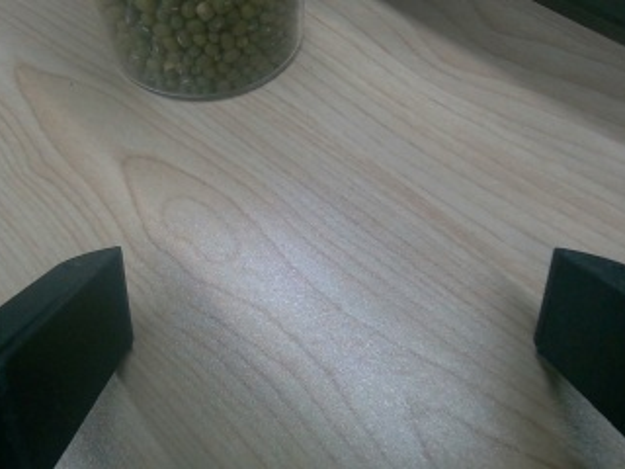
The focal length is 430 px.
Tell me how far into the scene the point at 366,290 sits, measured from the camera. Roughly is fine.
roughly 4 in

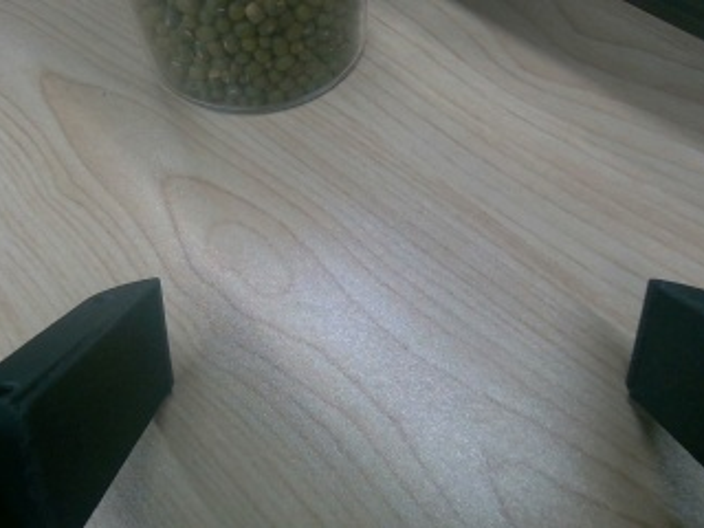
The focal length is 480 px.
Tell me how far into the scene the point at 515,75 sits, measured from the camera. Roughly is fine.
roughly 5 in

